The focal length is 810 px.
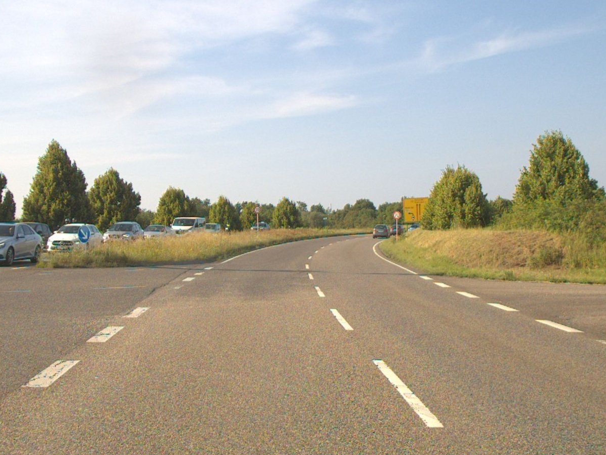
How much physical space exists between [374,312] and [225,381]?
716 centimetres

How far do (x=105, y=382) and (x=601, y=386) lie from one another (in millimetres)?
4952

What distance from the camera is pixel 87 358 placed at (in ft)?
30.2

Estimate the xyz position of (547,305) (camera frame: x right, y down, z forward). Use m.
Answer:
(5.02, 1.54, 17.01)

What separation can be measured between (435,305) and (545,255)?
600 inches

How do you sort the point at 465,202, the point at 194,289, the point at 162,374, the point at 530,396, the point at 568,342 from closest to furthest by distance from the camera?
the point at 530,396 → the point at 162,374 → the point at 568,342 → the point at 194,289 → the point at 465,202

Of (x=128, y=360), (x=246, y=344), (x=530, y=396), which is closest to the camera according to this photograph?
(x=530, y=396)

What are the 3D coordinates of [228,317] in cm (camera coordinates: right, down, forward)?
(-124, 143, 1352)

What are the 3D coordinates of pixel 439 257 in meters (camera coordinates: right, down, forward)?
(5.78, 1.22, 34.87)

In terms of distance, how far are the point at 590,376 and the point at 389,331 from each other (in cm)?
389

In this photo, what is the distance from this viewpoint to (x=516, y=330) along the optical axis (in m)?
12.9

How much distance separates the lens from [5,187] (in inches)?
2646

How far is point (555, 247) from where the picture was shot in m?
30.7

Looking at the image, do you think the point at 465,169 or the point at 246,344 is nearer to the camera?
the point at 246,344

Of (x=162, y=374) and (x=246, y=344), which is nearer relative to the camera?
(x=162, y=374)

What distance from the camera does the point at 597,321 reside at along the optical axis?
1444cm

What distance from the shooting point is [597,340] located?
1191cm

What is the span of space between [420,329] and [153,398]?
20.2 feet

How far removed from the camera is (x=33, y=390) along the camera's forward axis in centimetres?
737

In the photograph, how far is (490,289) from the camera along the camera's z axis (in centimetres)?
2110

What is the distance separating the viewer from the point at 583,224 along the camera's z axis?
31.5 metres

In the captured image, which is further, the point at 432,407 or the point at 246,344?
the point at 246,344

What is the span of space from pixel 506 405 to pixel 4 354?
18.4ft
